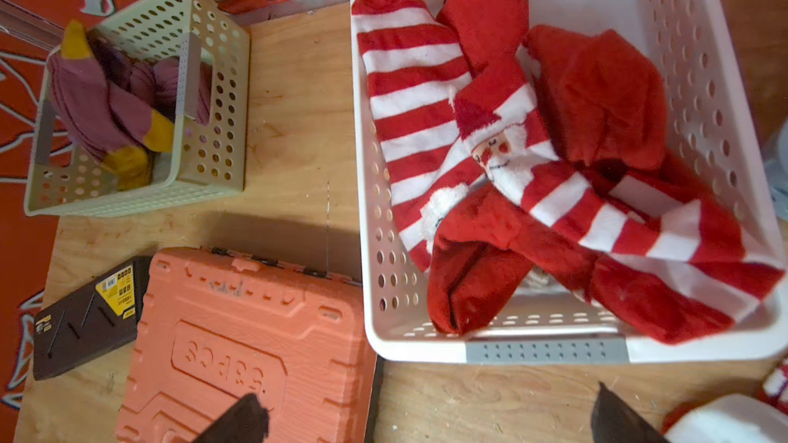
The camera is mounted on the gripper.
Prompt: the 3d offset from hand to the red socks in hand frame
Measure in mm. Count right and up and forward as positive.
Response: [+81, +57, +124]

